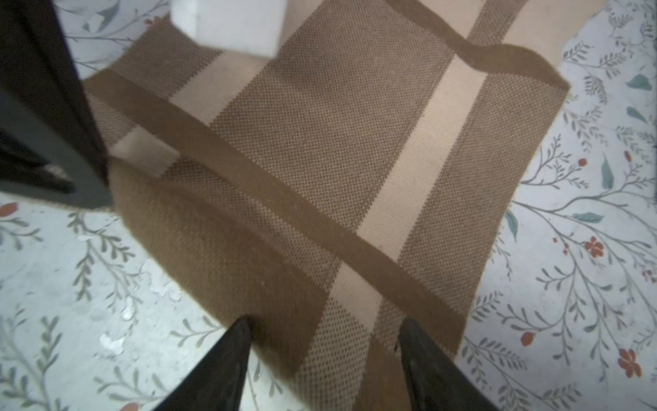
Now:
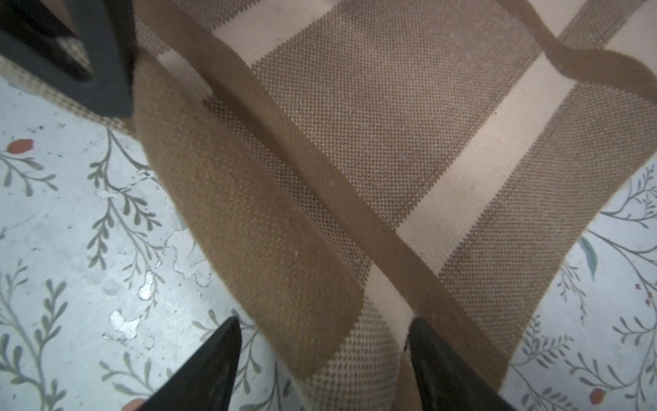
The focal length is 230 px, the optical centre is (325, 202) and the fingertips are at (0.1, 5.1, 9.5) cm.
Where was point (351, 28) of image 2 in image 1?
[290, 73]
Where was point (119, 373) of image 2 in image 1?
[112, 384]
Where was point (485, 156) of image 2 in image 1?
[420, 153]
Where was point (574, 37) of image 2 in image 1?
[479, 36]
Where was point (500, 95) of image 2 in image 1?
[425, 99]
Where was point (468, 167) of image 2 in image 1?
[407, 166]
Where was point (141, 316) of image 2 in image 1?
[126, 334]
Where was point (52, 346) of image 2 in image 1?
[53, 371]
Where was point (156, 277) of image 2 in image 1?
[135, 300]
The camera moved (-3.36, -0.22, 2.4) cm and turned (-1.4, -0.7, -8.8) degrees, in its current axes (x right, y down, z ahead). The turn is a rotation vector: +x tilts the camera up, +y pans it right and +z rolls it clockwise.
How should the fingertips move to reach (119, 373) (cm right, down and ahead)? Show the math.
Match in image 1: (112, 384)
Lens distortion: small, but non-square pixels can throw off triangulation
Estimated depth ~ 10.6 cm
Right of the camera ~ -9.5 cm
Down from the camera ~ 7.4 cm
From the fingertips = (right, down, depth) - fingertips = (-9.5, 7.4, 10.6) - (0.1, 5.1, 9.5) = (-9.6, 2.3, 1.1) cm
Would closing now pinch that exact spot? no
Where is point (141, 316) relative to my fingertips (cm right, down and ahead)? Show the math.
Match in image 1: (126, 334)
Lens distortion: small
Corrected for the turn = (126, 334) rotated by (1.4, 0.7, 8.8) degrees = (116, 294)
Disparity in x = 116 - 141 = -25 px
Pixels from centre = 116 - 325 = -209 px
Depth = (focal length * move right - pixels from centre * move ahead) / disparity = (230 * (-3.36) - (-209) * 2.4) / (-25) = (-772.8 - (-501.6)) / (-25) = -271.2 / (-25) = 10.8 cm
Right of the camera ~ -8.7 cm
Down from the camera ~ 5.0 cm
From the fingertips = (right, down, depth) - fingertips = (-8.7, 5.0, 10.8) - (0.1, 5.1, 9.5) = (-8.8, -0.1, 1.3) cm
Would closing now pinch that exact spot? no
